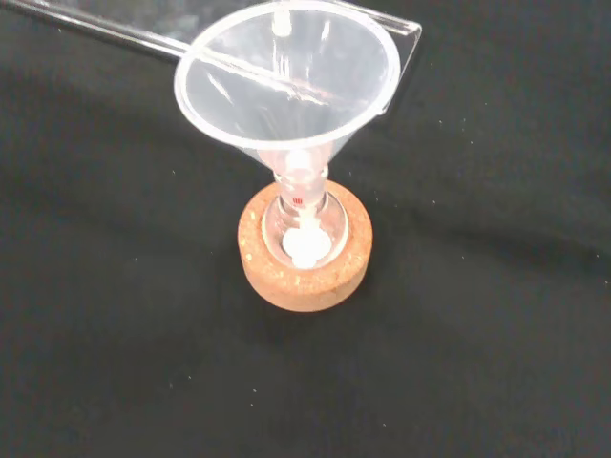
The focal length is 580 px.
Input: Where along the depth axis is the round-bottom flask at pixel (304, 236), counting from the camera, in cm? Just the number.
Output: 32.2
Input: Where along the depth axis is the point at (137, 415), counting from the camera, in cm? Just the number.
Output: 31.5
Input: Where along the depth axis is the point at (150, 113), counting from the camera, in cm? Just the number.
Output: 41.7
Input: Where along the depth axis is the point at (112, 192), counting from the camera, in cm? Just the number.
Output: 38.4
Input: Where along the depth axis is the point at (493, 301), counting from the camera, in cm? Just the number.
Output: 35.4
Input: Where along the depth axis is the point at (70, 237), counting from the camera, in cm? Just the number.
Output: 36.7
